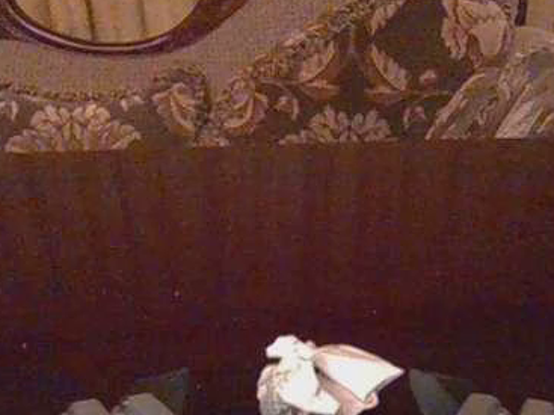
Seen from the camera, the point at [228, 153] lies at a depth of fifty centimetres.
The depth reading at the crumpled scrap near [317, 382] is twenty centimetres.
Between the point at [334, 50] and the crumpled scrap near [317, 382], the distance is one hundred twenty-four centimetres.
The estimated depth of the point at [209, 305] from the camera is thirty centimetres.
